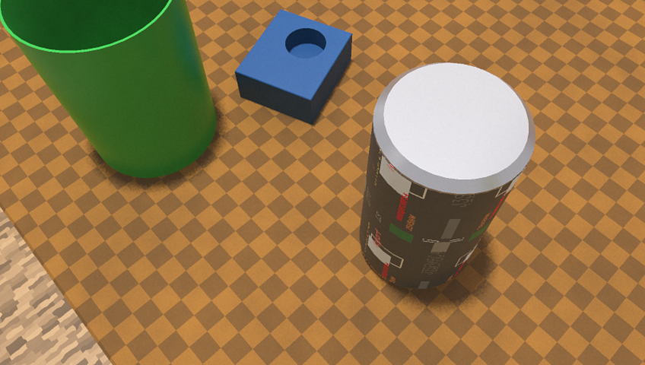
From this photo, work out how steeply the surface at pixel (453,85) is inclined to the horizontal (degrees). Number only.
0
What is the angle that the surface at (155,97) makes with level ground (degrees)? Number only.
89
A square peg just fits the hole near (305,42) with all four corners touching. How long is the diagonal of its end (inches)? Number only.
1
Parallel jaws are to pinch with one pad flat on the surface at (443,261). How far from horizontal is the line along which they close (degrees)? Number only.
0
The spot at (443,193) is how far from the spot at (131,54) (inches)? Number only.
6
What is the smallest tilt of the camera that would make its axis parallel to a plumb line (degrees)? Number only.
30
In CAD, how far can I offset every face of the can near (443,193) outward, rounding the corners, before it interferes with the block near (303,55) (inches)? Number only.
3
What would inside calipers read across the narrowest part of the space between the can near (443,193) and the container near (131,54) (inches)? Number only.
4
